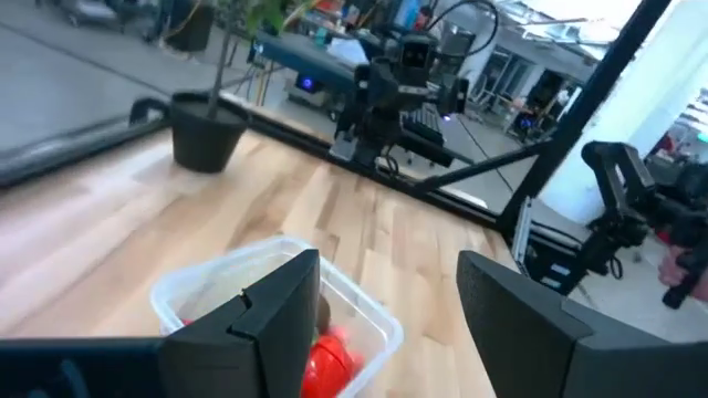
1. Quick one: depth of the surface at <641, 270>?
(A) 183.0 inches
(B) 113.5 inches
(B)
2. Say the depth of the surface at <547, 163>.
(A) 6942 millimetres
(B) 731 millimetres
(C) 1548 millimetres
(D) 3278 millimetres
(B)
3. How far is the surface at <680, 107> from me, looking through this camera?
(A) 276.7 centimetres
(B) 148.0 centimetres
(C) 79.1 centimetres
(A)
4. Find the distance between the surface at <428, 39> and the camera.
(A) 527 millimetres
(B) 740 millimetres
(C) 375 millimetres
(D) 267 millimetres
(A)
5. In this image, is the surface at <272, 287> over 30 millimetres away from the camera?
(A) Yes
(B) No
(A)
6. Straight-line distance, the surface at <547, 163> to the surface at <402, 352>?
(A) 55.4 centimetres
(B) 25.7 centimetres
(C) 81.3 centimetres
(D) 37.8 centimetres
(A)
